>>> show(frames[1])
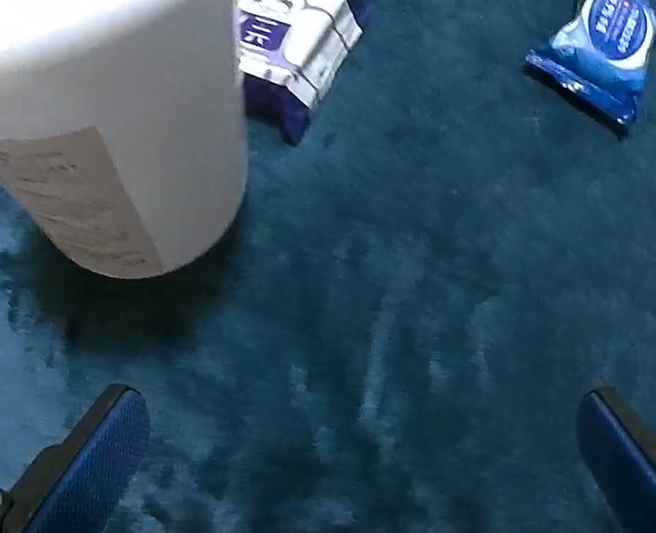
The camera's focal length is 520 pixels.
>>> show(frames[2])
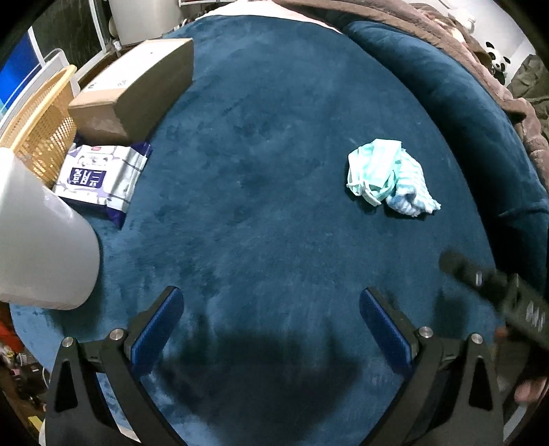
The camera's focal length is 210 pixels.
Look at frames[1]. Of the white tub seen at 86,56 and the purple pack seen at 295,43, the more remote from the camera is the purple pack.
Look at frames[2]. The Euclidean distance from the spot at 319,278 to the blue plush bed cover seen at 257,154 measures 5.6 in.
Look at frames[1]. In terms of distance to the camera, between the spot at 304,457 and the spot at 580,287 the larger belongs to the spot at 580,287.
